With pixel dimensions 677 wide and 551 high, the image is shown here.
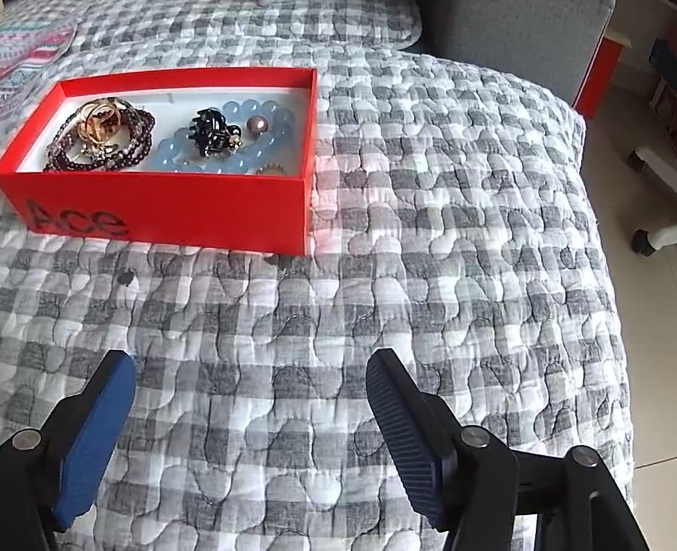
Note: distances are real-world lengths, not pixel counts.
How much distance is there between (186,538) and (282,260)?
0.475 ft

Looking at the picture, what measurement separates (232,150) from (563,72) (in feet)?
1.265

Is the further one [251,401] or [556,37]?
[556,37]

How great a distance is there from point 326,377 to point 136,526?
110 millimetres

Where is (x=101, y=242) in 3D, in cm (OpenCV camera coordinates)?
(-13.9, -1.9, 21.3)

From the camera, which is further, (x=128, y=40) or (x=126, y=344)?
(x=128, y=40)

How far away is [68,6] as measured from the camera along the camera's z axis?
0.520 metres

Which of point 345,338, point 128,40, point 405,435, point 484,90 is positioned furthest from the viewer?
point 128,40

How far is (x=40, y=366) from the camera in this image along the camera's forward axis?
0.548ft

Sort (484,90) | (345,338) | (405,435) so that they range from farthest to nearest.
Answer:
(484,90), (345,338), (405,435)

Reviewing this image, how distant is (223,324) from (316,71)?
0.148 meters

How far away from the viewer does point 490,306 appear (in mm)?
210

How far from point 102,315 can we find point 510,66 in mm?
435

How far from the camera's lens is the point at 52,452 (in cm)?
5.9

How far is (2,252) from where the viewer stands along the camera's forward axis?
0.650ft

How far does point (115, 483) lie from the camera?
0.146 metres

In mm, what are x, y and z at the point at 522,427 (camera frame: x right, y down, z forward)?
(94, 74, 178)

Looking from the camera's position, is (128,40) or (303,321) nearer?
(303,321)

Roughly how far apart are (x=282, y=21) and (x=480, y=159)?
279mm

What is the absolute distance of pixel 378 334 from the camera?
0.649ft

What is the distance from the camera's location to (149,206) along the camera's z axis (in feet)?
0.611

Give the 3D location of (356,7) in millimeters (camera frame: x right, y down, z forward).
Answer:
(35, -306, 402)

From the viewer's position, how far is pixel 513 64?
0.367 meters
